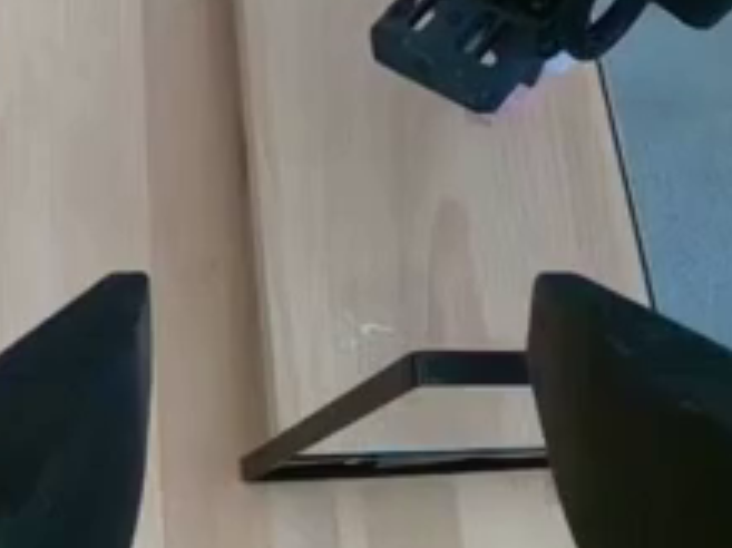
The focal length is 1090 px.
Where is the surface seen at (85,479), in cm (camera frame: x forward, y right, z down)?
(8.4, -2.2, 1.6)

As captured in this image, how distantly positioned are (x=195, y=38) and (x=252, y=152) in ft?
0.31

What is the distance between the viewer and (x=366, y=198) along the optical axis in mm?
509

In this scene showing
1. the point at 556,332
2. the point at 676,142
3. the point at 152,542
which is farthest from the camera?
the point at 676,142

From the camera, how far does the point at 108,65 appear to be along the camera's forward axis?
526 millimetres

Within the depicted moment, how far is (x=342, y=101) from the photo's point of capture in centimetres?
52.1

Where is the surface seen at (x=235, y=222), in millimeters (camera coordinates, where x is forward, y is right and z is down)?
(528, -65, -26)

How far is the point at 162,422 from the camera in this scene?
1.592 feet

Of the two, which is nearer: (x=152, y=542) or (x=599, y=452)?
(x=599, y=452)

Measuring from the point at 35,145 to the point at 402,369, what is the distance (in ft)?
0.81

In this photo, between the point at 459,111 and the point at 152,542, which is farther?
the point at 459,111

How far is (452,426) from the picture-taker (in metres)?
0.49

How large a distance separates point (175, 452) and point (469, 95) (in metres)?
0.21

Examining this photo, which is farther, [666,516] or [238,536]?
[238,536]

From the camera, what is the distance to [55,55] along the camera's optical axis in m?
0.52

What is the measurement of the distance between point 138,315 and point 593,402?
4.1 centimetres

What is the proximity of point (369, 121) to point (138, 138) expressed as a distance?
0.11 m

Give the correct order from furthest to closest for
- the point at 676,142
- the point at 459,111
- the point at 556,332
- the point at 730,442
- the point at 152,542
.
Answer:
the point at 676,142, the point at 459,111, the point at 152,542, the point at 556,332, the point at 730,442

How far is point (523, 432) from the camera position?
1.655ft

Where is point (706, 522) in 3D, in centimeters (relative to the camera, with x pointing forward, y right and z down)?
(7.8, 2.2, 1.6)

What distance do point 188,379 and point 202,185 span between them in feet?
0.32

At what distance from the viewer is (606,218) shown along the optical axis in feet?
1.84

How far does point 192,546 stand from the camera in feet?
1.56
